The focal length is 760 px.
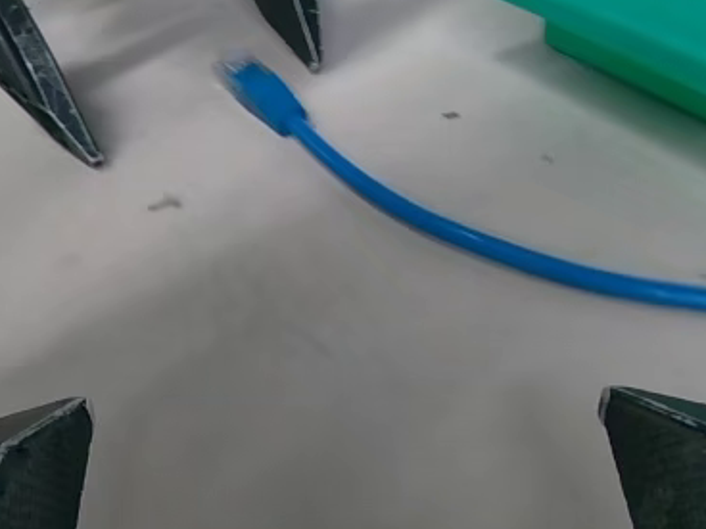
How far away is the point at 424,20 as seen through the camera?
23.1 centimetres

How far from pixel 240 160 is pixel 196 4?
83 millimetres

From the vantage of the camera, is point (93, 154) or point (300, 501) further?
point (93, 154)

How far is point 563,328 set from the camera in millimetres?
147

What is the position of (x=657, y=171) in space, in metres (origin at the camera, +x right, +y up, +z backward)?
(0.068, 0.021, -0.181)

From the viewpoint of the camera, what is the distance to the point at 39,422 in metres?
0.083

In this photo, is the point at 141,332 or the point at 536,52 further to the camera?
the point at 536,52

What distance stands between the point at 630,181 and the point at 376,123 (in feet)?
0.202

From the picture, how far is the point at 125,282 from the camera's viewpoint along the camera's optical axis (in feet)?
0.529

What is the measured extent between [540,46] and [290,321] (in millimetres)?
117

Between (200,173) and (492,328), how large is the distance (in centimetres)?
8.3

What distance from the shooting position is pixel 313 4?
218mm

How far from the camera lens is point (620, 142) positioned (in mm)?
189

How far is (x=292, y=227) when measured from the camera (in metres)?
0.172

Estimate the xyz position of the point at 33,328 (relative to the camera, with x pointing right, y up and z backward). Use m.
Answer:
(-0.067, -0.013, -0.153)

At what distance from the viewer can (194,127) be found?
201mm

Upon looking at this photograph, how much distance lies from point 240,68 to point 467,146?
2.73 inches

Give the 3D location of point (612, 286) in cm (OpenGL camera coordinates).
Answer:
(5.0, -0.5, -15.3)

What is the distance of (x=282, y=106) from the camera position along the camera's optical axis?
0.655ft

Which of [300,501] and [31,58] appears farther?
[31,58]

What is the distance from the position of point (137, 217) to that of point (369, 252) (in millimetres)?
56
